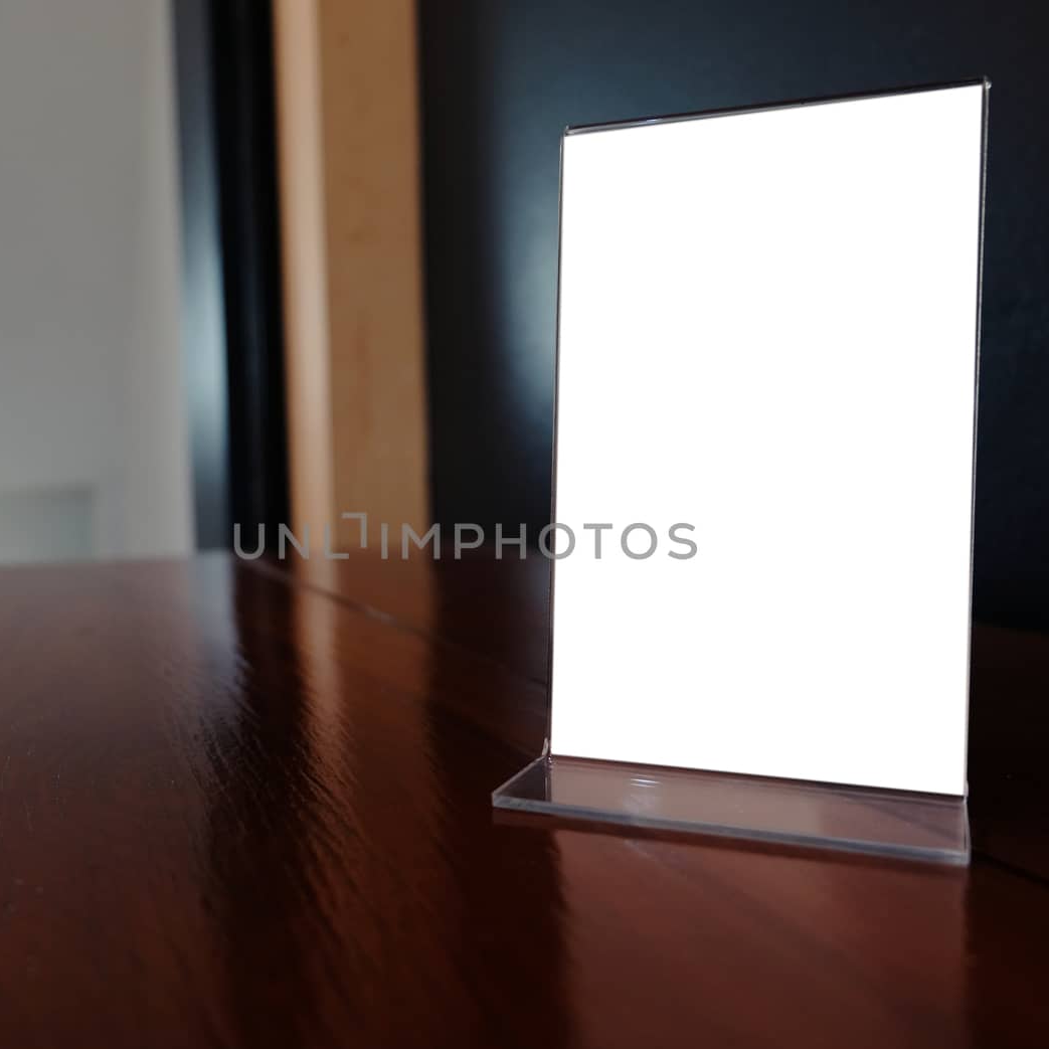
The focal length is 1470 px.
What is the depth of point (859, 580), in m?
0.314
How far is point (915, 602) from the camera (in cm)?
31.0
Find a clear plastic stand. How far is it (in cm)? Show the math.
Location: (771, 472)
Opposite edges: (745, 839), (791, 105)
Span in pixels = sqrt((791 - 745)^2 + (839 - 105)^2) = 735 px
Real span: about 16.0 cm
Depth = focal length * real span / span in pixels = 1470 * 16.0 / 735 = 32.0 cm
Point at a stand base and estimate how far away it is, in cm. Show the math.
Location: (743, 808)
Opposite edges: (506, 782), (969, 831)
Span in pixels = sqrt((969 - 506)^2 + (831 - 782)^2) = 466 px
Real span: about 10.0 cm
Depth = focal length * real span / span in pixels = 1470 * 10.0 / 466 = 31.5 cm
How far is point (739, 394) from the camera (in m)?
0.320
